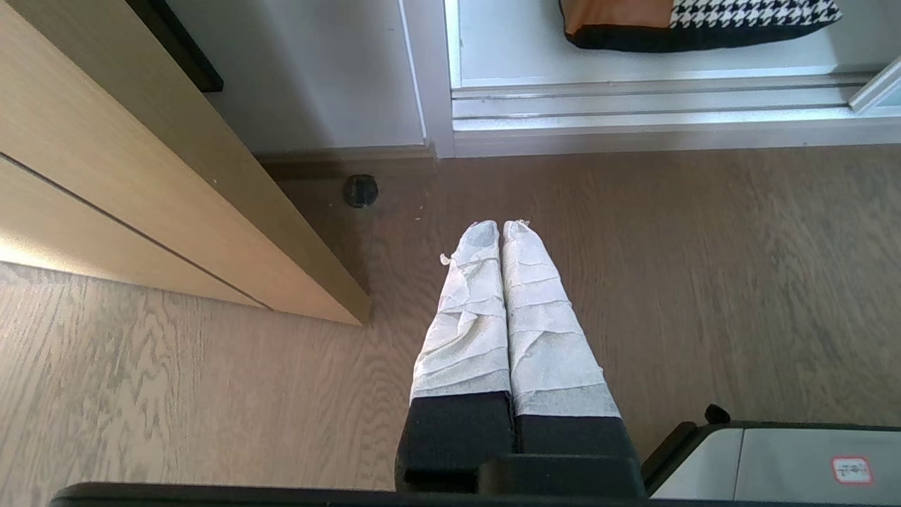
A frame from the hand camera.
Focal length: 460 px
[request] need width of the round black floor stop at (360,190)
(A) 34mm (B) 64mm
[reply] B
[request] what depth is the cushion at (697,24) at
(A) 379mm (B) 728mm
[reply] B
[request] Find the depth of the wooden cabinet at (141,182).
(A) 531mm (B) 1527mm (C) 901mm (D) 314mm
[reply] D
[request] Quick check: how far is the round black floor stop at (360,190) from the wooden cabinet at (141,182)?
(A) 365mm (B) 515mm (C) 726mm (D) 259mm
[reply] B
